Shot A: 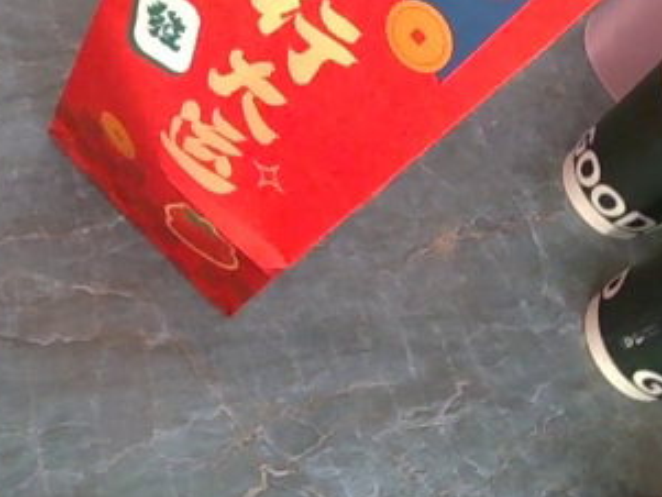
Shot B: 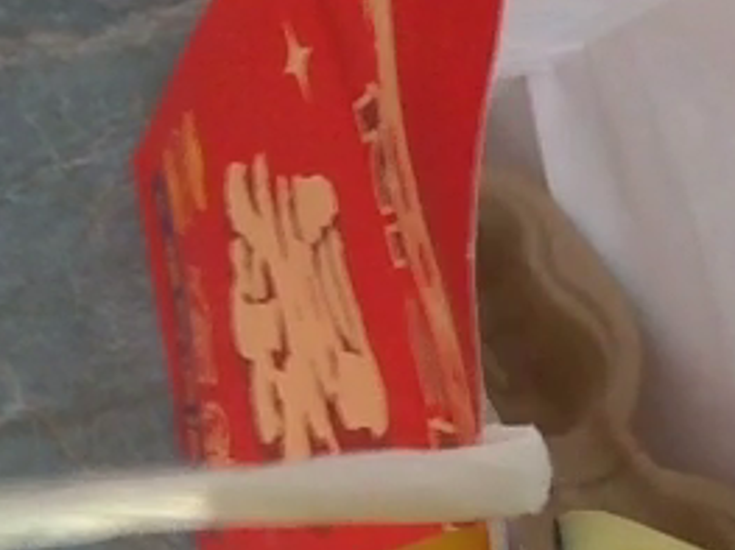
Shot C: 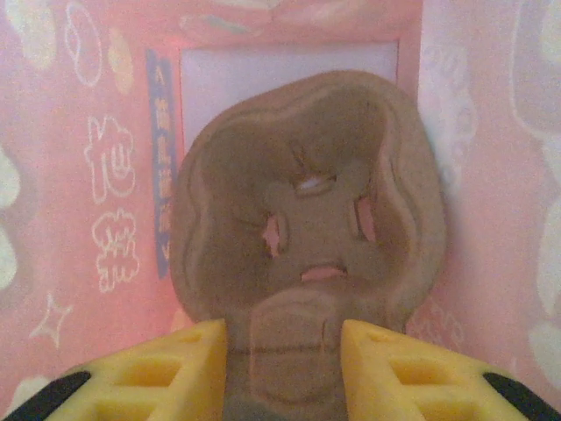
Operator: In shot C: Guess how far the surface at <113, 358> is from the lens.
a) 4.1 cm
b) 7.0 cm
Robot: b)
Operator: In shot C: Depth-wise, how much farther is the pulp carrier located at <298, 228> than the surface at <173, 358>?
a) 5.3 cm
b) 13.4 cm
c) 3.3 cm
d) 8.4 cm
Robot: d)
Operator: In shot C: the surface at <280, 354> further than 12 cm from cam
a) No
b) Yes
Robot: a)
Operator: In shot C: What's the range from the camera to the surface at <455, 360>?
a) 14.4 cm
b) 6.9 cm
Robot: b)
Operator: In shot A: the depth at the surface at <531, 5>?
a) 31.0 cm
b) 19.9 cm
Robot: b)
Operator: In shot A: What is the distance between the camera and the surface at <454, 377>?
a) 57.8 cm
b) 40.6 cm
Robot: b)
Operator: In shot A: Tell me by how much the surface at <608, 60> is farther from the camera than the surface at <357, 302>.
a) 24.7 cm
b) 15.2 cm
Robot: b)
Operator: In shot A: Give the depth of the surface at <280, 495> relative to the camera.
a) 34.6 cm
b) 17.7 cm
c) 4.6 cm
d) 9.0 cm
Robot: a)
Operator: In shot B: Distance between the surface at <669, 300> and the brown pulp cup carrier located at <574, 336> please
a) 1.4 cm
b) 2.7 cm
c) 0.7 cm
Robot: b)
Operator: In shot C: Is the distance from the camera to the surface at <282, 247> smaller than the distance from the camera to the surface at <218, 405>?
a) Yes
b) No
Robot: b)
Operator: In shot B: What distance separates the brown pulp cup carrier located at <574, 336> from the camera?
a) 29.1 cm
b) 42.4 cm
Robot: a)
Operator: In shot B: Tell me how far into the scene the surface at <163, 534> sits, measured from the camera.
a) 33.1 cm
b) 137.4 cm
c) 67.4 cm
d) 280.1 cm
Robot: a)
